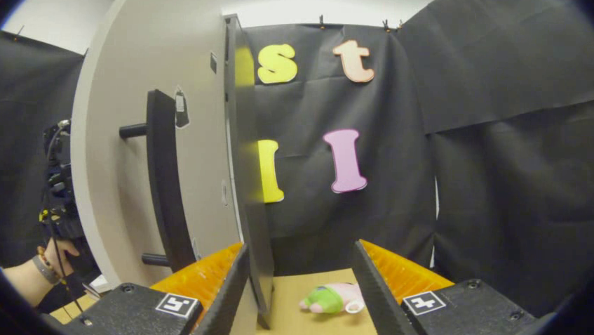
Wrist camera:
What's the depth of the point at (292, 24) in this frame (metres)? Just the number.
1.019
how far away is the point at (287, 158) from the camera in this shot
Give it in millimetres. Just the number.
999
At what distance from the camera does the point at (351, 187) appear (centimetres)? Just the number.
98.5
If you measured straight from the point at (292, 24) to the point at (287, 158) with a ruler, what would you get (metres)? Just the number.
0.860
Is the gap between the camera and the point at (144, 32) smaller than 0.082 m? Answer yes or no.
no
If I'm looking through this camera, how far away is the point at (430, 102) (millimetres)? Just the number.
892
